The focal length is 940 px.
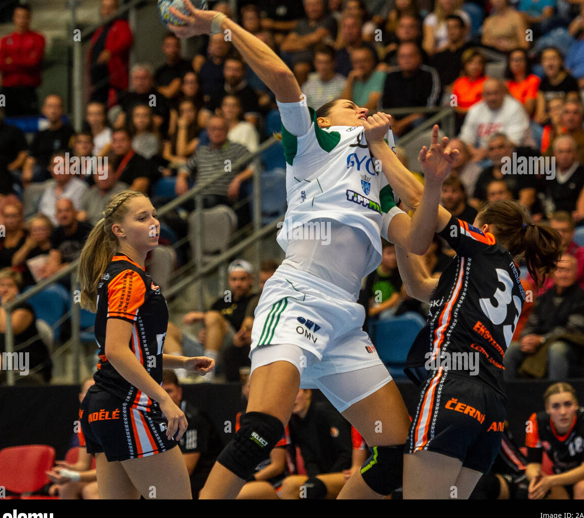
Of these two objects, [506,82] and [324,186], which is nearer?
[324,186]

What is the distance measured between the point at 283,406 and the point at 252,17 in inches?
349

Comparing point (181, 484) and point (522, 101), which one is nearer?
point (181, 484)

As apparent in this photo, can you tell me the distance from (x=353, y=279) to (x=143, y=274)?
1015 mm

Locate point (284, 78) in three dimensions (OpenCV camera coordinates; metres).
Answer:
(-0.04, -0.85, 4.39)

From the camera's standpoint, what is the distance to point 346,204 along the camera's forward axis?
4.51 m

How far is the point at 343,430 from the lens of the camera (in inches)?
298

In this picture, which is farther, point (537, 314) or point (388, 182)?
point (537, 314)

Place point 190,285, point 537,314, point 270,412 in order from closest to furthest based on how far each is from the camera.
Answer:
point 270,412, point 537,314, point 190,285

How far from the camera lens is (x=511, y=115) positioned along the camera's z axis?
31.7ft

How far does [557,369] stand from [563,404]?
820 mm

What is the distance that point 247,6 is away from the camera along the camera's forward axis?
12.4 meters

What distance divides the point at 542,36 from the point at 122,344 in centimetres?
836

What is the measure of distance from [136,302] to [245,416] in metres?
0.76

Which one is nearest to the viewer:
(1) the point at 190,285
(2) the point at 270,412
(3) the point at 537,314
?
(2) the point at 270,412

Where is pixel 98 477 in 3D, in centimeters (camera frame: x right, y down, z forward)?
(-94, 105, 454)

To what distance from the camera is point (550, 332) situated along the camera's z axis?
7.99m

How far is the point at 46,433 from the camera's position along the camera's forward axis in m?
8.85

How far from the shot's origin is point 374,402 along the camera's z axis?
448 centimetres

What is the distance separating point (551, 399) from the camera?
6.99 meters

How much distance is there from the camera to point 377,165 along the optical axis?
15.4 ft

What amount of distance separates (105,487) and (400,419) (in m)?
1.44

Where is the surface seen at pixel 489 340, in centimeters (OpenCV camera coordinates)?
(91, 38, 432)
